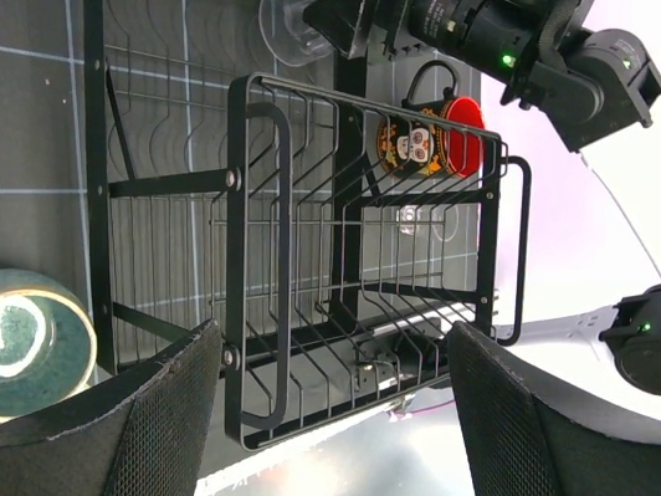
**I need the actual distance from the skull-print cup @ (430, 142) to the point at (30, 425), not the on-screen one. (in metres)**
0.599

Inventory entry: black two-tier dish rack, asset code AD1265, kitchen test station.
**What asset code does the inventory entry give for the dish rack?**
AD1265

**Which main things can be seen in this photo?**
Dish rack, mug, green cup or bowl, clear container, robot arm, gripper fingers

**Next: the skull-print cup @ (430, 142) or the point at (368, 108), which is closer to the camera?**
point at (368, 108)

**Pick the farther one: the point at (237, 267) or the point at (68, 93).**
point at (68, 93)

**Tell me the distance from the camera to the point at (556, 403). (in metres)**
0.081

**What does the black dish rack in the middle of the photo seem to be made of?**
It seems to be made of metal wire and bars.

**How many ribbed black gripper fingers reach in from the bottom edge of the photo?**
There are two ribbed black gripper fingers.

